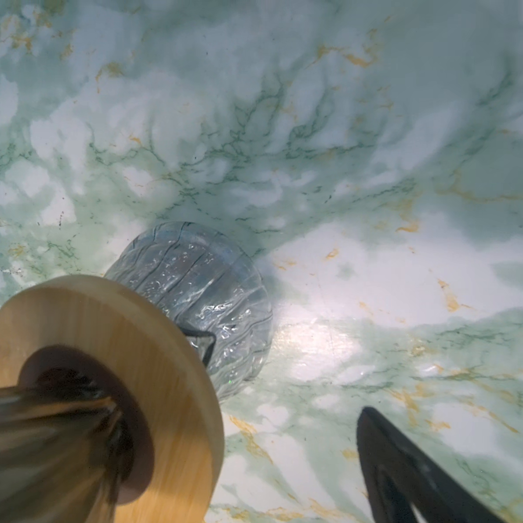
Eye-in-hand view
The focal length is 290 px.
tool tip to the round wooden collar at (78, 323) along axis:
14 mm.
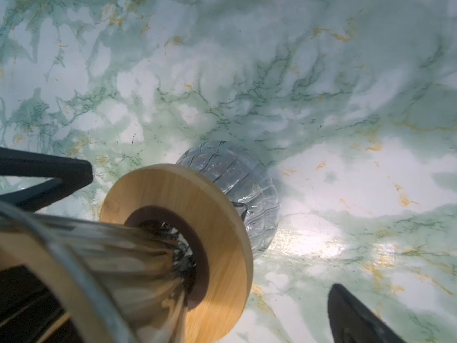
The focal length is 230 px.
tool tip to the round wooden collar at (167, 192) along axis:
39 mm.
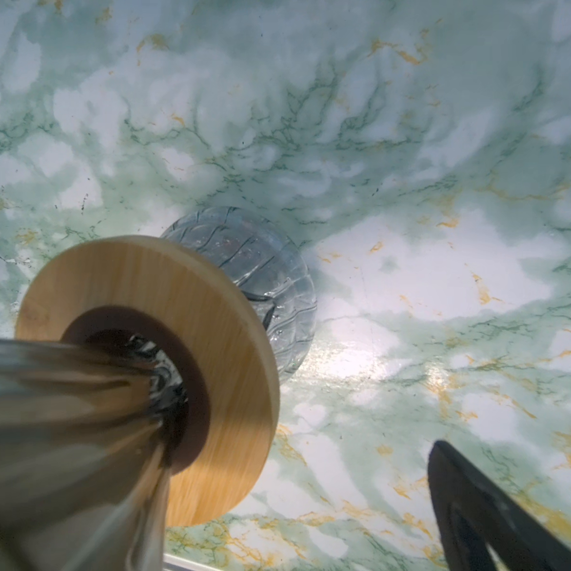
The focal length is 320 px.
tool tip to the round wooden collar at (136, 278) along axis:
27 mm.
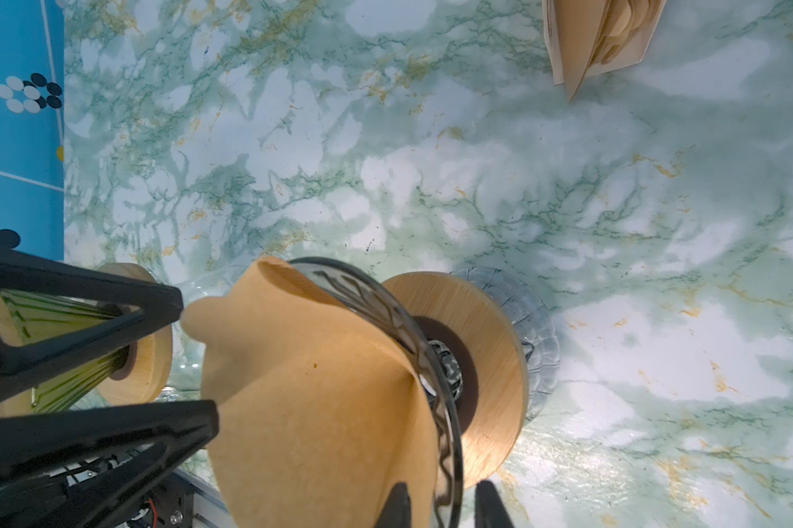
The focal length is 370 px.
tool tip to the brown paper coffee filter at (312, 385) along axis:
58 mm.
